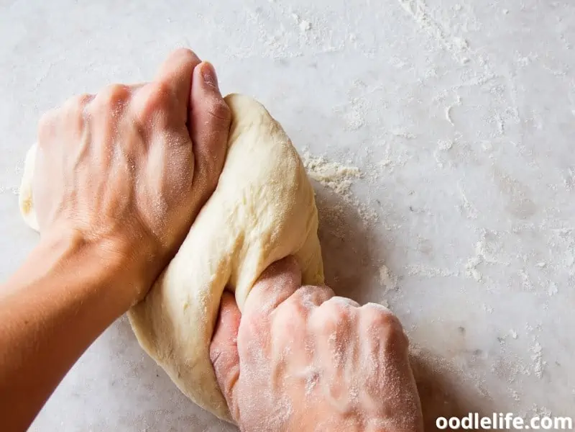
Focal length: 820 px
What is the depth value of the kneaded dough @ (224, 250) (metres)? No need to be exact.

About 0.48 metres from the camera.

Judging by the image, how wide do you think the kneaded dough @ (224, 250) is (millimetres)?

I'd estimate 155 millimetres.

